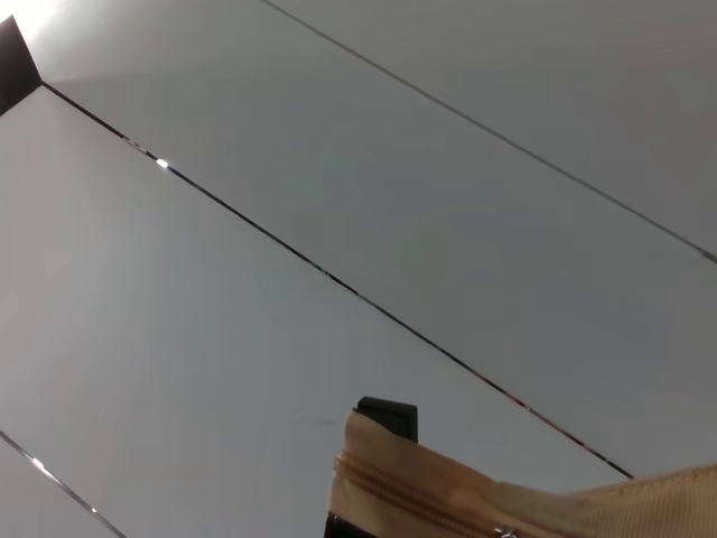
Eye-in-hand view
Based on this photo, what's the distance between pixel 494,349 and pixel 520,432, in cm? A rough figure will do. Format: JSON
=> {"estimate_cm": 12}
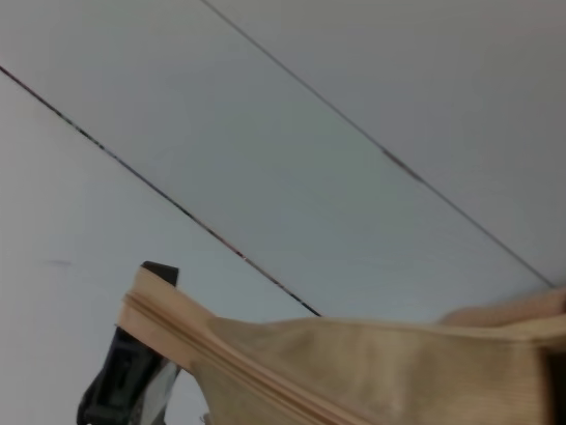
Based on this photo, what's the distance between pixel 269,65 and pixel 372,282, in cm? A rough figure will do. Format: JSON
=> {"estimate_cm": 32}
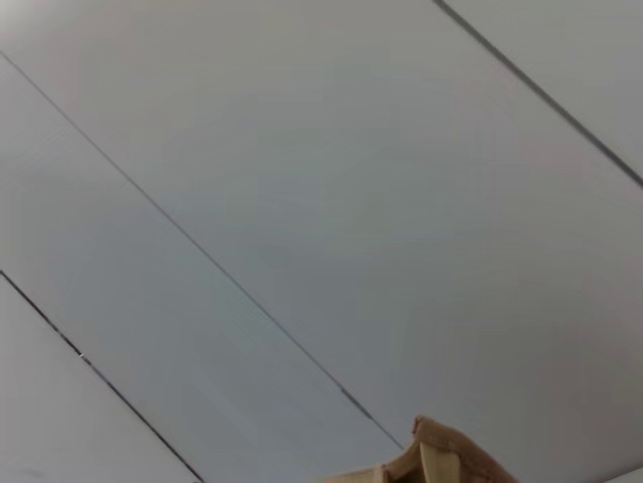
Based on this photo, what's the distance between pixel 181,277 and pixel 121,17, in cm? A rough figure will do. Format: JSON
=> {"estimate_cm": 30}
